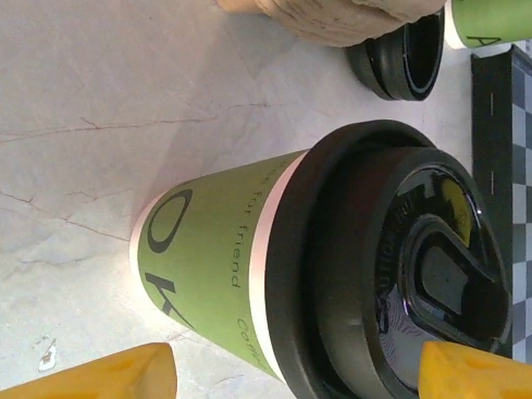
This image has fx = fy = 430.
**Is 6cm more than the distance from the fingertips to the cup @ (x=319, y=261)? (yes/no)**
Yes

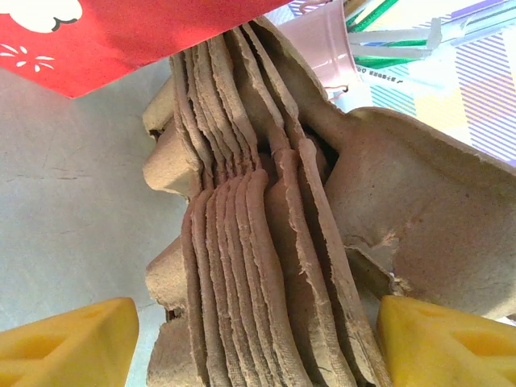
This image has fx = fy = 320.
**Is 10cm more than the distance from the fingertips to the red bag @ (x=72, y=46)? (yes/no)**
No

